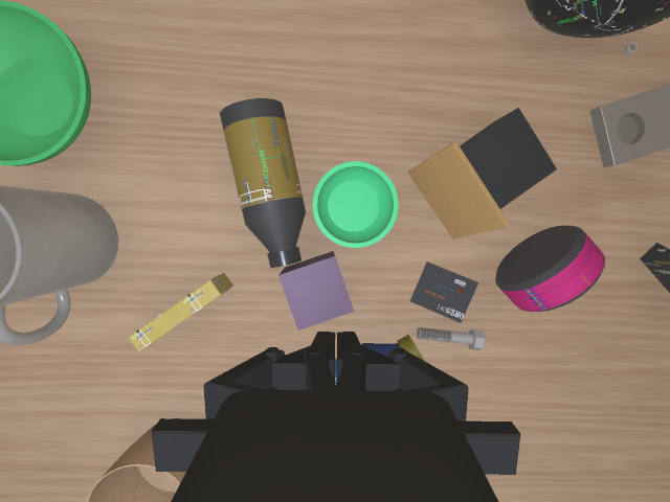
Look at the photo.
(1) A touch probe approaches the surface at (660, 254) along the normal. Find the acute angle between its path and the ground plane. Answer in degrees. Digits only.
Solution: 0
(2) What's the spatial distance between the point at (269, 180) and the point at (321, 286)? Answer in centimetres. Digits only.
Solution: 10
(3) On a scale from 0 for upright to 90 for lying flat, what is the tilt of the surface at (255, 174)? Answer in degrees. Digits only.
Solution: 80
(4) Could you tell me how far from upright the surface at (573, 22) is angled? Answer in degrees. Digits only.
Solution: 14
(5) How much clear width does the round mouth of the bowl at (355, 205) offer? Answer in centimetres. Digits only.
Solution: 7
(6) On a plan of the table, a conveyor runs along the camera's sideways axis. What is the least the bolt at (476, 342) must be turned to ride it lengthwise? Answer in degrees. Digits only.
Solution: 8
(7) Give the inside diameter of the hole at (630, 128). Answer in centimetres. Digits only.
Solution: 3
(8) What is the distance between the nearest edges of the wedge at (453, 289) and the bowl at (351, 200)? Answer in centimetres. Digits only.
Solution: 6
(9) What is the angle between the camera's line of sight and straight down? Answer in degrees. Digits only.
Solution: 5
